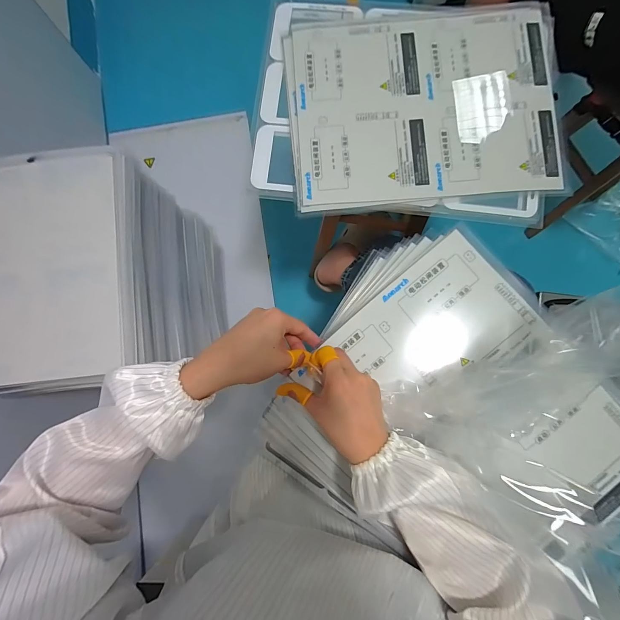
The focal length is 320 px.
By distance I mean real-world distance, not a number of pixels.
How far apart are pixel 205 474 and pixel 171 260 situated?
790mm

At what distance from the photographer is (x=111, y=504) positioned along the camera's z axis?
0.301 meters

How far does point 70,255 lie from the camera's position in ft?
1.769

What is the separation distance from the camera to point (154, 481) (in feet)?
3.449

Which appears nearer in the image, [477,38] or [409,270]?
[409,270]

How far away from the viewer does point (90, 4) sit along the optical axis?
130.8cm

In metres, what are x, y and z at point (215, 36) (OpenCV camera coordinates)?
(-0.538, -1.560, 1.885)

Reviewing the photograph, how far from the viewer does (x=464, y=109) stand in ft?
1.515

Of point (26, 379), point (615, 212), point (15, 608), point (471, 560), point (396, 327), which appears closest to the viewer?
point (15, 608)

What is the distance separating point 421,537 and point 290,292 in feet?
2.857

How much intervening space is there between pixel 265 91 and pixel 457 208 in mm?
330

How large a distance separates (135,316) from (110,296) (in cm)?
5.0

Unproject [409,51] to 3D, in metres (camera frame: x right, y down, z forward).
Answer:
(0.146, -0.380, 0.478)

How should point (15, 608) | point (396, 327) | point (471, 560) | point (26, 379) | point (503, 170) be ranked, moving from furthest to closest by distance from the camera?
point (26, 379), point (503, 170), point (396, 327), point (471, 560), point (15, 608)

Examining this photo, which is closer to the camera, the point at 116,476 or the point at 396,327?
the point at 116,476

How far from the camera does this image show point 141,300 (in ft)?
1.881

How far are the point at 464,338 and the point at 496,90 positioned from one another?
1.182ft

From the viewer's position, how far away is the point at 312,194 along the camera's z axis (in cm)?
45.7

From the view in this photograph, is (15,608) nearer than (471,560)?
Yes

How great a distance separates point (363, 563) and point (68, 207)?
2.198ft

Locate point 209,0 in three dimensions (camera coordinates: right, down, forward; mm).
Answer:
(-534, -1640, 1757)

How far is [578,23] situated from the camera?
56.4cm

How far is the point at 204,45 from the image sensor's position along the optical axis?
6.136 feet
